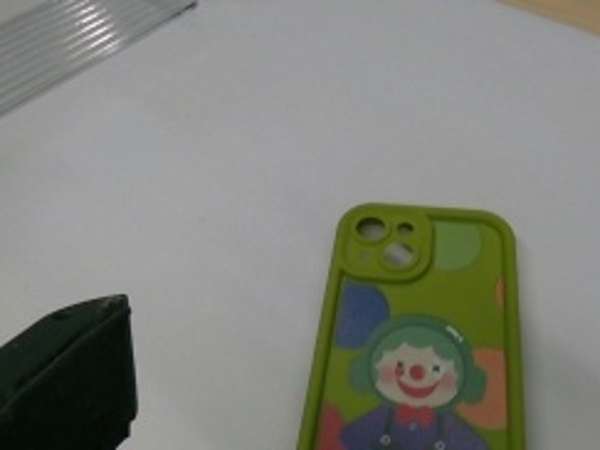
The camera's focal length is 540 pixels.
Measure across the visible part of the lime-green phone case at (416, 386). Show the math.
Actual span ≈ 7.4 cm
Endpoints: (309, 386), (519, 386)
Apparent span = 519 − 309 = 210 px
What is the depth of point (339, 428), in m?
0.184
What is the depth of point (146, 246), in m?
0.247
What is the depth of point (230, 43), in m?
0.332
